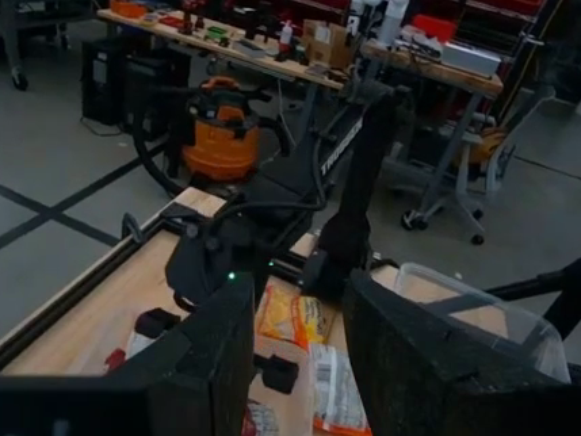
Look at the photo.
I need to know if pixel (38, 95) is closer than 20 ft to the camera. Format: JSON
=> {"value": true}
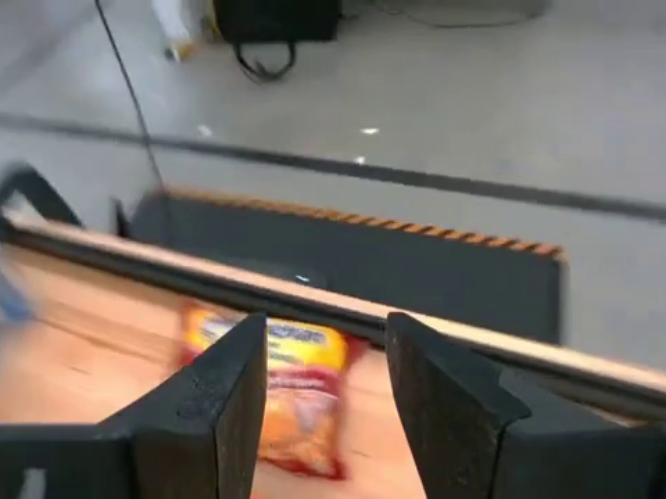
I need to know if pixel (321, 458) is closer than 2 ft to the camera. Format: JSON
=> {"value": true}
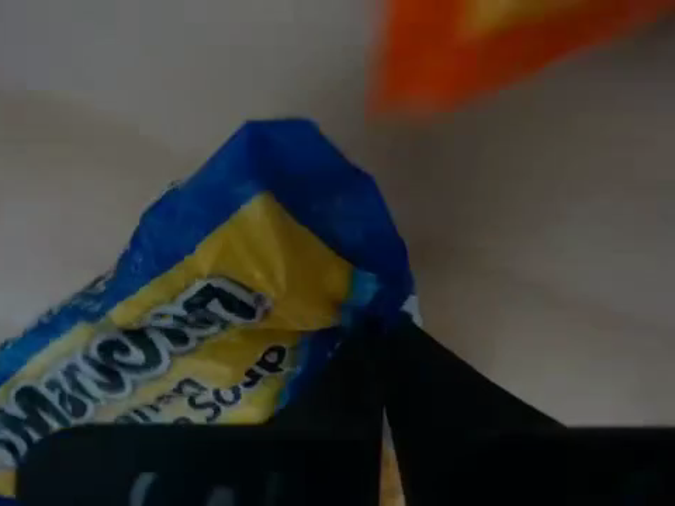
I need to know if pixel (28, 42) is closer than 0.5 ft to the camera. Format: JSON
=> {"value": true}
